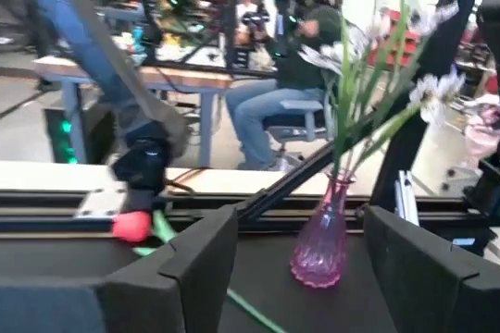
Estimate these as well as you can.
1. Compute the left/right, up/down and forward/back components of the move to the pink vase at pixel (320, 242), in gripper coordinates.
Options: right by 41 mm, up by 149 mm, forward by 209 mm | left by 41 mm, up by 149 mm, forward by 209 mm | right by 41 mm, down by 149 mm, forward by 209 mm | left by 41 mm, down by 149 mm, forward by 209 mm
right by 41 mm, down by 149 mm, forward by 209 mm
